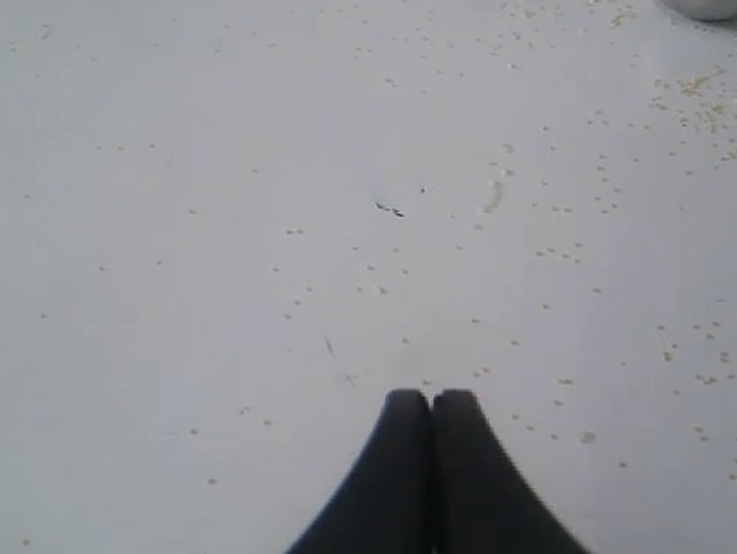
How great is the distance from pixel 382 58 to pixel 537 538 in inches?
13.69

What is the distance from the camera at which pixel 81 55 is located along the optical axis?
0.439 m

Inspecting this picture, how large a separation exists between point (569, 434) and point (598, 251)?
0.078 meters

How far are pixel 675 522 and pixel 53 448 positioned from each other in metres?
0.200

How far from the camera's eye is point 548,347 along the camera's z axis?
27.1 centimetres

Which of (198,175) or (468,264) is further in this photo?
(198,175)

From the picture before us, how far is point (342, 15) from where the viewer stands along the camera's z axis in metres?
0.429

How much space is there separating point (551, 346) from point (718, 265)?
70 mm

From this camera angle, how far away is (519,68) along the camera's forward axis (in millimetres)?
375

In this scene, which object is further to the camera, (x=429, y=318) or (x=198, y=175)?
(x=198, y=175)

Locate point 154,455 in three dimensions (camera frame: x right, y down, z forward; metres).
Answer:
(-0.070, 0.058, 0.270)

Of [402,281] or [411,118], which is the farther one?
[411,118]

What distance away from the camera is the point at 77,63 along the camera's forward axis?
0.435 metres

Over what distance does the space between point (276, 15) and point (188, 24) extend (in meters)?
0.050

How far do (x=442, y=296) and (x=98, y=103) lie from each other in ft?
0.723

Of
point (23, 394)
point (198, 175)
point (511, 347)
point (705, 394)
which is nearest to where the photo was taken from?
point (705, 394)

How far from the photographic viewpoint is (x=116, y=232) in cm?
34.2

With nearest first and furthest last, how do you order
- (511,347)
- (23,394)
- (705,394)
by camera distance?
(705,394) < (511,347) < (23,394)

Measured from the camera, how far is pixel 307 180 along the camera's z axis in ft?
1.134

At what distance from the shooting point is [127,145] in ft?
1.250

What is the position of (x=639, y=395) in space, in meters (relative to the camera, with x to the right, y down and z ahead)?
(0.088, 0.038, 0.254)

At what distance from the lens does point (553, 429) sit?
0.824 feet

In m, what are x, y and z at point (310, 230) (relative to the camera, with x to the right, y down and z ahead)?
(-0.024, -0.019, 0.325)
